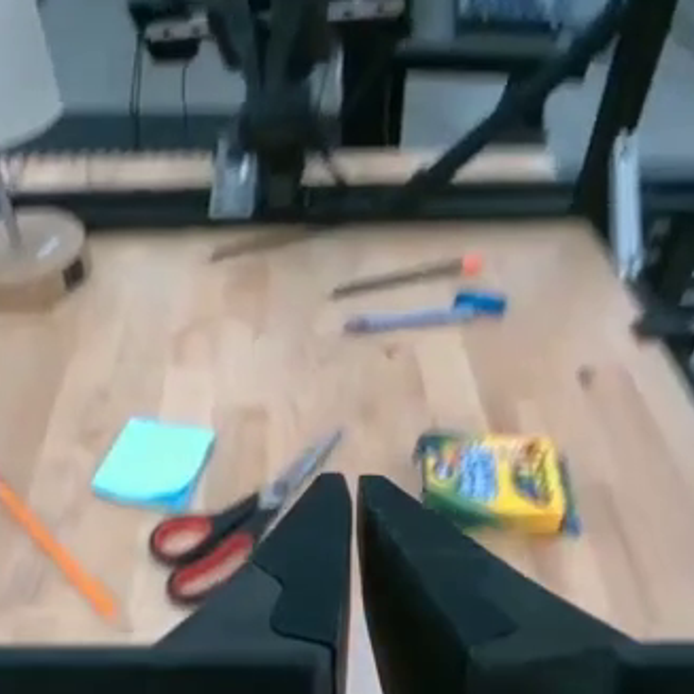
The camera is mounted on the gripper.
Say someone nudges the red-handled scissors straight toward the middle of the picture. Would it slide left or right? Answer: right
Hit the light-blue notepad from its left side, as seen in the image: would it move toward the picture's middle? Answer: yes
